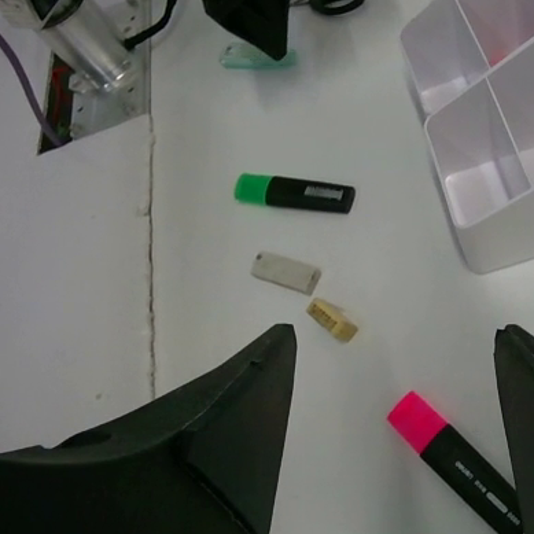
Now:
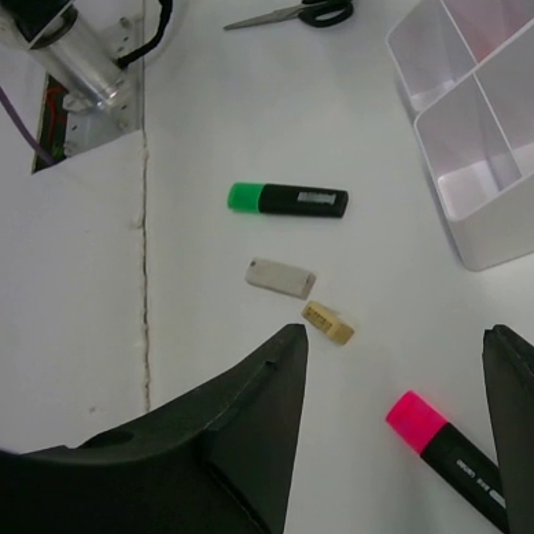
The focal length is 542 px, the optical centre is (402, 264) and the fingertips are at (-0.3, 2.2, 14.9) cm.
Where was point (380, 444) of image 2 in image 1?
[380, 443]
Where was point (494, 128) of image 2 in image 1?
[504, 133]
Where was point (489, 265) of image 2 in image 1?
[494, 268]
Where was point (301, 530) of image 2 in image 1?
[294, 526]
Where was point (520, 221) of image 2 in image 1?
[528, 229]
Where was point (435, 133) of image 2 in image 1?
[445, 134]
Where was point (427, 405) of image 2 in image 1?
[428, 406]
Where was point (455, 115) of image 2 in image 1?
[465, 117]
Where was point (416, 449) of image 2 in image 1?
[416, 449]
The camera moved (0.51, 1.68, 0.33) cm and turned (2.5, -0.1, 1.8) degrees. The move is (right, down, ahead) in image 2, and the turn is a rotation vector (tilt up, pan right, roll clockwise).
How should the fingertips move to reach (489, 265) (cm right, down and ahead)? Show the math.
In image 1: (494, 268)
Lens distortion: small
Corrected for the turn = (494, 268) rotated by (-2.5, 0.1, -1.8) degrees = (496, 289)
Parallax in y = 289 - 265 = 24 px
Pixels from centre = 289 - 264 = 25 px
Depth = (focal length * move down - pixels from centre * move ahead) / parallax = (542 * 1.68 - 25 * 0.33) / 24 = (910.56 - 8.25) / 24 = 902.31 / 24 = 37.6 cm
Right of the camera = (x - centre x) * depth / focal length = (489 - 402) * 37.6 / 542 = 6.0 cm
Down from the camera = (y - centre y) * depth / focal length = (265 - 264) * 37.6 / 542 = 0.1 cm
Offset = (right, down, depth) - fingertips = (6.0, 0.1, 37.6) - (-0.3, 2.2, 14.9) = (6.3, -2.1, 22.7) cm
Between the fingers? no
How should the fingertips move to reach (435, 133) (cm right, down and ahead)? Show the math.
In image 1: (445, 134)
Lens distortion: small
Corrected for the turn = (445, 134) rotated by (-2.5, 0.1, -1.8) degrees = (442, 157)
Parallax in y = 157 - 133 = 24 px
Pixels from centre = 157 - 264 = -107 px
Depth = (focal length * move down - pixels from centre * move ahead) / parallax = (542 * 1.68 - (-107) * 0.33) / 24 = (910.56 - (-35.31)) / 24 = 945.87 / 24 = 39.4 cm
Right of the camera = (x - centre x) * depth / focal length = (435 - 402) * 39.4 / 542 = 2.4 cm
Down from the camera = (y - centre y) * depth / focal length = (133 - 264) * 39.4 / 542 = -9.5 cm
Offset = (right, down, depth) - fingertips = (2.4, -9.5, 39.4) - (-0.3, 2.2, 14.9) = (2.7, -11.7, 24.5) cm
Between the fingers? no
